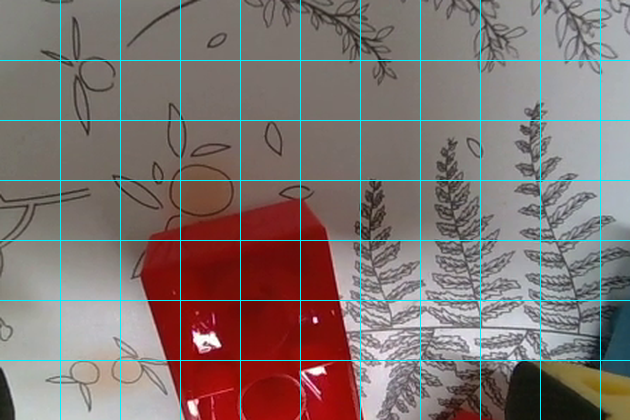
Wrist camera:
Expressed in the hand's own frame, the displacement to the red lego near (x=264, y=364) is 0.0 inches right, 0.0 inches up and 0.2 inches forward.
